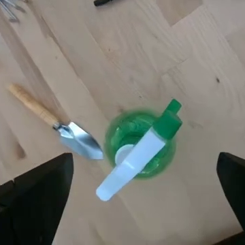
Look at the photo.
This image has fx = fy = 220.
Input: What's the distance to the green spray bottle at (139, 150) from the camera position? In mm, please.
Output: 165
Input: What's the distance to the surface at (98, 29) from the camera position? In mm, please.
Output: 307
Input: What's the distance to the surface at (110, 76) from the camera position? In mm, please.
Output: 312
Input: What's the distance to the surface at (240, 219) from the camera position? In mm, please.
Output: 88
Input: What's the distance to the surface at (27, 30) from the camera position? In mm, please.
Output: 326
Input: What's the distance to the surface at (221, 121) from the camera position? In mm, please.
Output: 291
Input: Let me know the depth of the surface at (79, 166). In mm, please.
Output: 336
